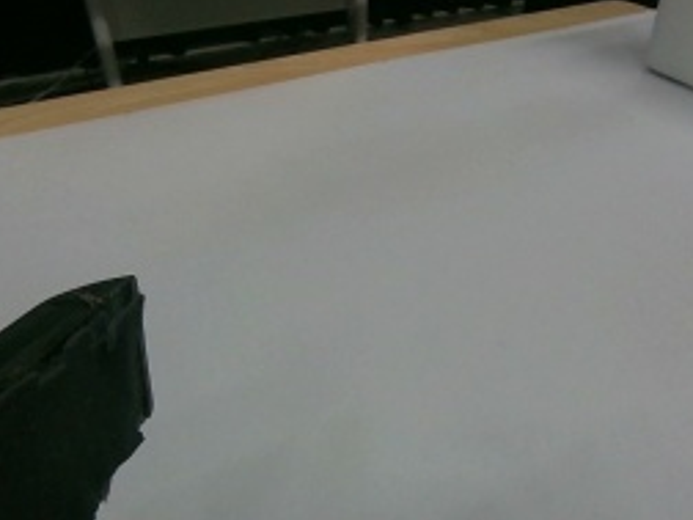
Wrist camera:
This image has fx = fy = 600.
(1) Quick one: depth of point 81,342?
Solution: 75 mm
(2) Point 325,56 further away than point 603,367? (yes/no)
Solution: yes
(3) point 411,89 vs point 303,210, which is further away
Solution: point 411,89
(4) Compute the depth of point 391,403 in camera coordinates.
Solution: 213 mm
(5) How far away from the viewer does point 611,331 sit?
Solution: 241 mm
